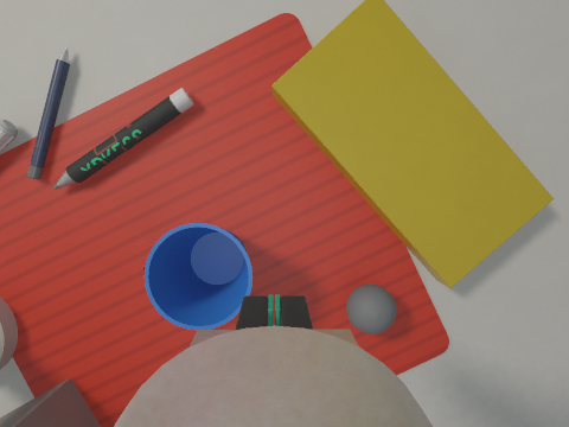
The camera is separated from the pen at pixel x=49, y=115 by 32.5 cm.
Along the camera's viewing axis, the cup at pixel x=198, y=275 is 33.9 cm out.
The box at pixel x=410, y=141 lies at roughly 30.7 cm from the camera.
